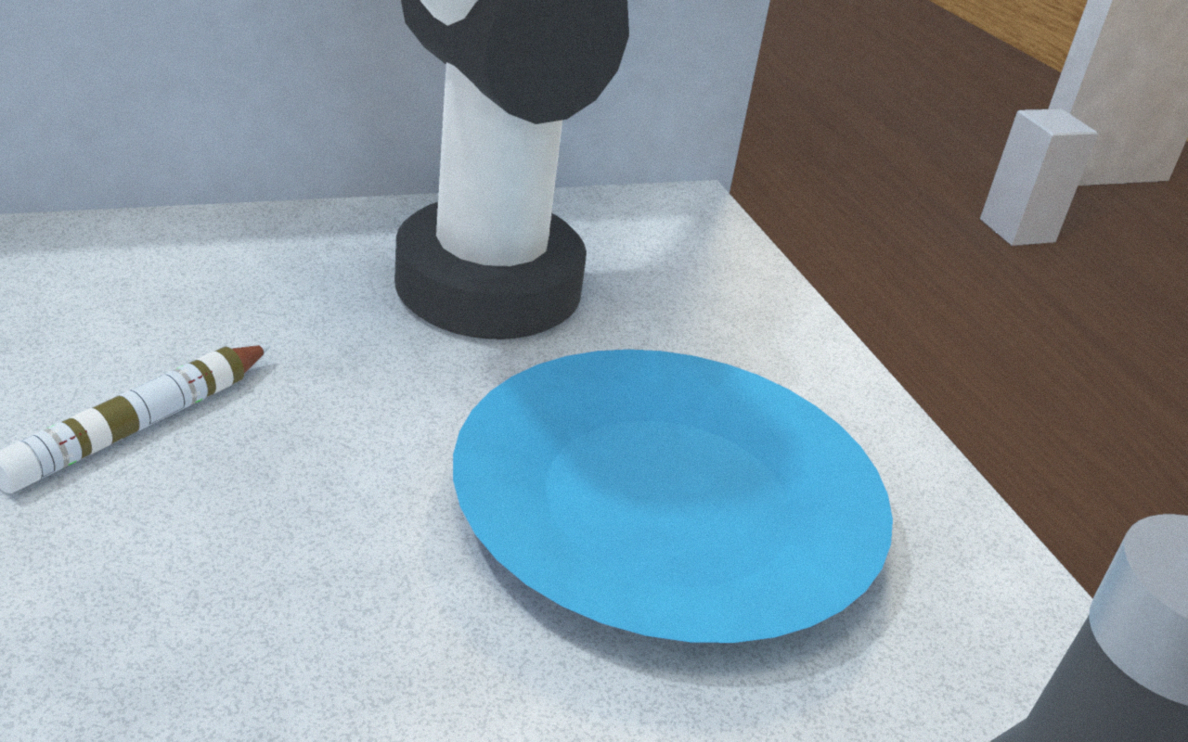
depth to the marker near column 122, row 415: 53.6 cm.
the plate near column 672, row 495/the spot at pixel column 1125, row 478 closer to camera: The plate near column 672, row 495.
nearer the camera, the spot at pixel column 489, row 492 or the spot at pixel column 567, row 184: The spot at pixel column 489, row 492.
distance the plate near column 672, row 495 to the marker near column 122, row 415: 24.9 cm.
